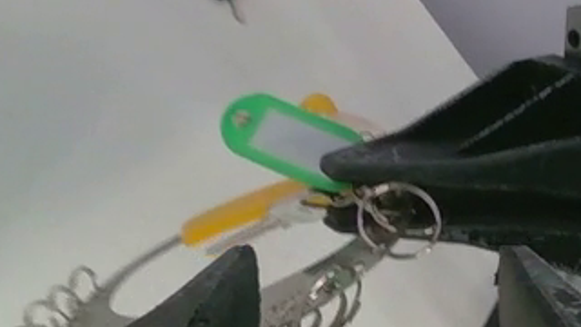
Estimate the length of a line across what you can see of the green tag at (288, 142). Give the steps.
Real size ≈ 2.2 cm
Opposite edges: (277, 171), (303, 107)
Size in the image = √((303 − 277)² + (171 − 107)²) = 69 px
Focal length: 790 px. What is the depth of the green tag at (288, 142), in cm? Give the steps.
Depth = focal length × real size / size in the image = 790 × 2.2 / 69 = 25.2 cm
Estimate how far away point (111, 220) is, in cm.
39.3
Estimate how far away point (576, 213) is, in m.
0.21
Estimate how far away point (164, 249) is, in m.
0.41
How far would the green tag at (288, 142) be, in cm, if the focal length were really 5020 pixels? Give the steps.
Depth = focal length × real size / size in the image = 5020 × 2.2 / 69 = 160.1 cm
